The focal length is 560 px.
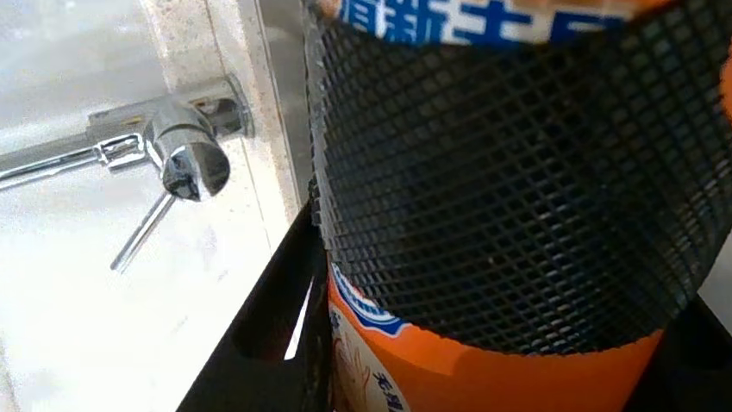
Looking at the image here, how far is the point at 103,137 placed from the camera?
0.398m

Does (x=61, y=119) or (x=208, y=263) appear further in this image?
(x=208, y=263)

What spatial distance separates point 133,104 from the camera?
40.8 cm

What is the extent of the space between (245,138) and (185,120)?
60mm

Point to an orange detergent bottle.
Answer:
[547,16]

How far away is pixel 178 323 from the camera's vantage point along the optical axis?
0.599 meters

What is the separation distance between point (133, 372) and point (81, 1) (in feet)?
1.254

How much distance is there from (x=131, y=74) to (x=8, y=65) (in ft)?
0.250

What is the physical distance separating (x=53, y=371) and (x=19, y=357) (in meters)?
0.036

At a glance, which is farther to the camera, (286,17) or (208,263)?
(208,263)

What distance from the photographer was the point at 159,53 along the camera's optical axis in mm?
440

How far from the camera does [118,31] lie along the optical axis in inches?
16.59

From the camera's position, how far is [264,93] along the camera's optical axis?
0.404 meters

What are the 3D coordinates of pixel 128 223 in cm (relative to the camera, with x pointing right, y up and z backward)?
(-20.7, -1.6, -51.0)

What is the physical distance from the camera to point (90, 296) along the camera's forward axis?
53.8 cm

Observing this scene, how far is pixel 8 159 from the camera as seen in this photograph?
0.382m

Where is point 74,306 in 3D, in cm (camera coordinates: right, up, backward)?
(-26.7, -9.3, -53.7)
